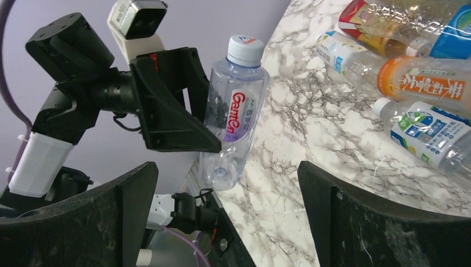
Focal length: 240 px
[request] How much more must the gripper move forward for its fingers to be level with the bottle located at (239, 77)? Roughly is fine.
[reply] about 93mm
